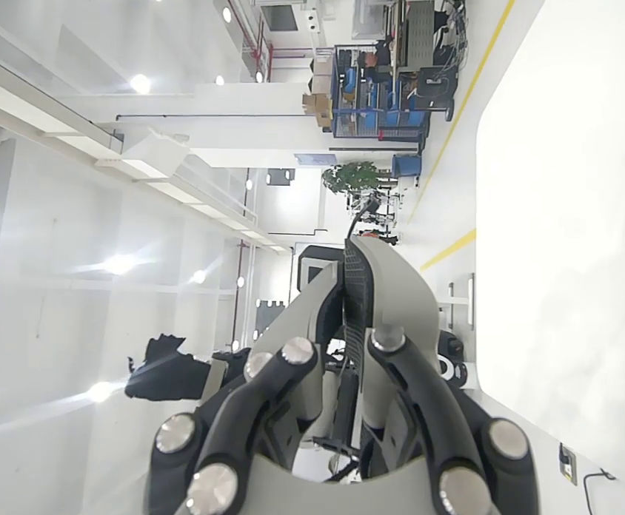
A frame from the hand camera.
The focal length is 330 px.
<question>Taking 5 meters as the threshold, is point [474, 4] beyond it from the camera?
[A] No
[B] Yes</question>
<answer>[A] No</answer>
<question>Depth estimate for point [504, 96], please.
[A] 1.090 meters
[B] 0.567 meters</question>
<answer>[B] 0.567 meters</answer>
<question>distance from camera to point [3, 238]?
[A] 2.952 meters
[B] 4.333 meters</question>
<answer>[B] 4.333 meters</answer>
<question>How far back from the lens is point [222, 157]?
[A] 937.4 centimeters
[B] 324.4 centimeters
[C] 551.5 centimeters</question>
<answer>[C] 551.5 centimeters</answer>
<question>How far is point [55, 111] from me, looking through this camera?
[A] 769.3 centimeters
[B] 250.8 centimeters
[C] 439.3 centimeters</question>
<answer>[C] 439.3 centimeters</answer>
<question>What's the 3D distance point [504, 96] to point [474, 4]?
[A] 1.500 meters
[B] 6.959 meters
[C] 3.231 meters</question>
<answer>[C] 3.231 meters</answer>
